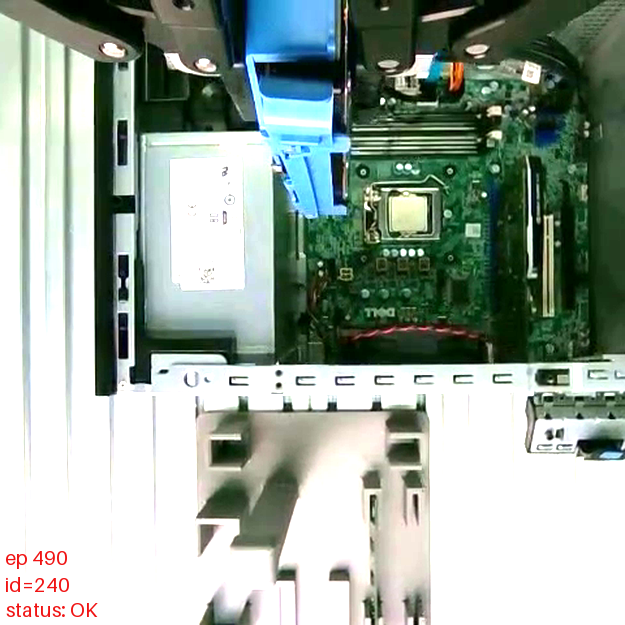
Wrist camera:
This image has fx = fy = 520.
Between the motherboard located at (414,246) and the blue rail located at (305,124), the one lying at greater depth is the motherboard.
